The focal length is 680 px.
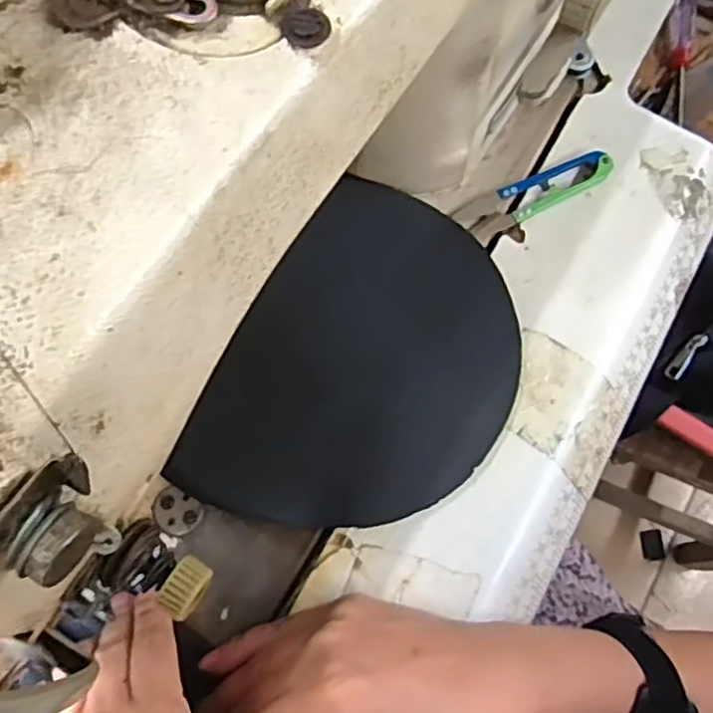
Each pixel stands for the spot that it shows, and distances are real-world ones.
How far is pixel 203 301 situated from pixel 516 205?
0.284 metres

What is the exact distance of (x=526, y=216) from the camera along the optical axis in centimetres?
40.3

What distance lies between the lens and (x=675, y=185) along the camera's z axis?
41.7 cm

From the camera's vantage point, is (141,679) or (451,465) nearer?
(141,679)

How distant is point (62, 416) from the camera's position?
143mm

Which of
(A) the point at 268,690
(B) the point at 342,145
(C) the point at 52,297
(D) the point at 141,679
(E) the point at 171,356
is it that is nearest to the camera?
(C) the point at 52,297

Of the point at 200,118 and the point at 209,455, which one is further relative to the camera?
the point at 209,455

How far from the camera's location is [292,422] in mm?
358

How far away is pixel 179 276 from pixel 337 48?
2.81 inches

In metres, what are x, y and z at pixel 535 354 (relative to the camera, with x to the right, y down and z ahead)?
(0.100, -0.001, 0.377)

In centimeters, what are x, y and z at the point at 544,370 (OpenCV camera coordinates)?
(10.4, 0.8, 37.5)

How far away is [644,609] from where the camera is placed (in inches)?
40.43

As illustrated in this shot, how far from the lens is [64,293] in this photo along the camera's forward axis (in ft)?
0.467

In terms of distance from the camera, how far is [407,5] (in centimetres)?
19.1

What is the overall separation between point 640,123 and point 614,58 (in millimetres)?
50

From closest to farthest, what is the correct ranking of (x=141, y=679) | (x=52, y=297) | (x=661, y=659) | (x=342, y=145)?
(x=52, y=297) → (x=342, y=145) → (x=141, y=679) → (x=661, y=659)

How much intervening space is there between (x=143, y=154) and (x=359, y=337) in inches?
9.01

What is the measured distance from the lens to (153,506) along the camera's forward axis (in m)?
0.344

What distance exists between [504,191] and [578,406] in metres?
0.137

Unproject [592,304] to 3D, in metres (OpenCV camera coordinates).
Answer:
(0.137, -0.030, 0.393)

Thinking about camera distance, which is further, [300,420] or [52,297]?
[300,420]

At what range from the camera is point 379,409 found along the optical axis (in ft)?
1.190

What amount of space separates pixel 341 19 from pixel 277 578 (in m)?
0.260
